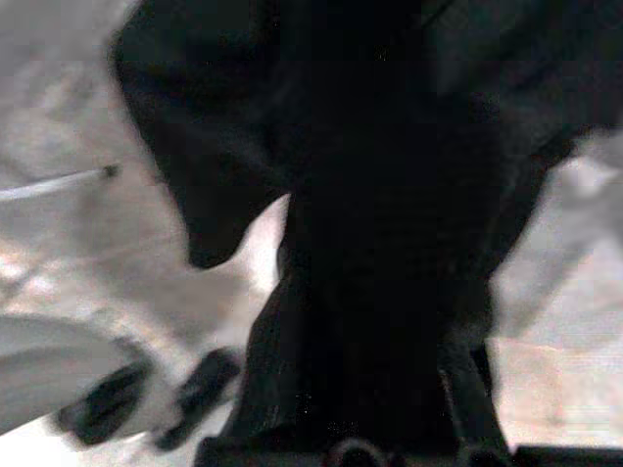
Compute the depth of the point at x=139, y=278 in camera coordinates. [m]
0.779 m

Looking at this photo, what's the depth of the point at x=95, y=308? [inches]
30.0 in

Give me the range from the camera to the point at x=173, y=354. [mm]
712 mm

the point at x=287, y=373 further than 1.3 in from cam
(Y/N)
Y

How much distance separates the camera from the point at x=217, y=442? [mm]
63 mm

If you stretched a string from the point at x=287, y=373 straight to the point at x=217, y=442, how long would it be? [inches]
0.6 in

